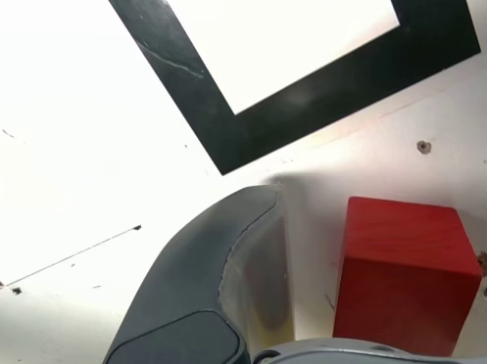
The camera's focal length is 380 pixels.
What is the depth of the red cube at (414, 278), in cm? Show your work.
True size: about 3.8 cm
Edges: (341, 270), (478, 285)
Apparent size = sqrt((478 - 341)^2 + (285 - 270)^2) = 138 px
Depth = focal length * true size / apparent size = 380 * 3.8 / 138 = 10.5 cm
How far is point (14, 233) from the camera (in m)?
0.193
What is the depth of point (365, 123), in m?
0.131
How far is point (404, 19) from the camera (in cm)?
11.3
